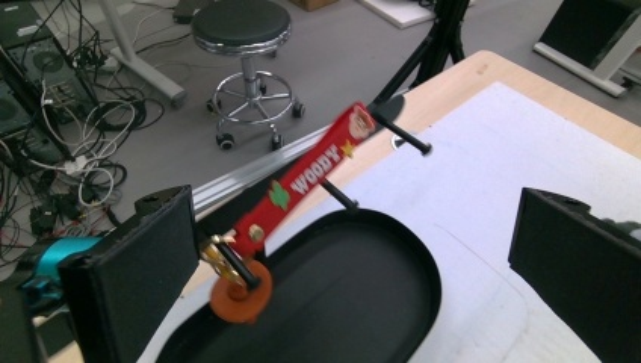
**Question:** From where this photo was taken, how far away is the point at column 602, row 319?
**Answer:** around 6.8 cm

**Question:** Find the distance between the orange disc seen at column 241, row 300 and the camera.
**Answer:** around 21.0 cm

**Question:** At what distance from the camera does the point at column 561, row 230 appear?
**Answer:** around 7.8 cm

**Question:** Which of the point at column 162, row 38 and the point at column 407, row 313 is the camera farther from?
**Answer:** the point at column 162, row 38

**Question:** Is the point at column 315, row 183 less than 8.2 cm from the camera?
**Answer:** no

**Question:** Looking at this photo, what's the depth of the point at column 183, row 170?
**Answer:** around 122.4 cm

**Question:** What's the z-distance of the point at column 331, row 142 from the camera?
**Answer:** around 17.6 cm

